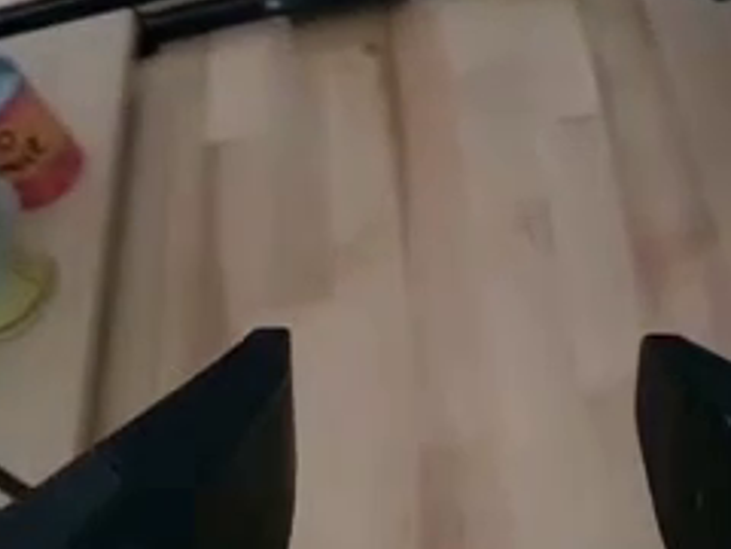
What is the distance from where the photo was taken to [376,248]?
62.7cm

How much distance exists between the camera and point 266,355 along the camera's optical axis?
0.098m

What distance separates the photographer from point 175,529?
2.54 inches

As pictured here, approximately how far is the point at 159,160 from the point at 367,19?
18.9cm

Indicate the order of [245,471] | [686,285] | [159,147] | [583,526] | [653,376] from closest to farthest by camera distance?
1. [245,471]
2. [653,376]
3. [583,526]
4. [686,285]
5. [159,147]

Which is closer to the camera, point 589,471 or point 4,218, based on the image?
point 589,471

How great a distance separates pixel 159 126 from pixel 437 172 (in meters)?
0.226

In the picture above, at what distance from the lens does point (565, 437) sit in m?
0.530

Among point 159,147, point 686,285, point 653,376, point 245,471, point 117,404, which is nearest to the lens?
point 245,471

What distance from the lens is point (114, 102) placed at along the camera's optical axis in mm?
704

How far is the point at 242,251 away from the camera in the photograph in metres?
0.656

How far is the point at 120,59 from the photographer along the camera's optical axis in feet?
2.390

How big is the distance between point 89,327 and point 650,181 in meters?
0.352

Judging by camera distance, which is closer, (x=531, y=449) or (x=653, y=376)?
(x=653, y=376)

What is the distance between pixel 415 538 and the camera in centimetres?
52.3

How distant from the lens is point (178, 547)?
64 mm

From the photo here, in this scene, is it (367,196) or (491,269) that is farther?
(367,196)

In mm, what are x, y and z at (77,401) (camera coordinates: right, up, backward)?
(-163, -71, -572)

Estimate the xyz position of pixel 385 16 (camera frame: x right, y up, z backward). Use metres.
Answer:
(0.015, 0.197, -0.743)

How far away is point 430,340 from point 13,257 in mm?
249

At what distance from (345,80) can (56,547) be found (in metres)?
0.674

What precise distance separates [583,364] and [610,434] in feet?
0.144

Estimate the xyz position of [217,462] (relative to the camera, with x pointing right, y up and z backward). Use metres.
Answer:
(-0.011, -0.014, -0.074)
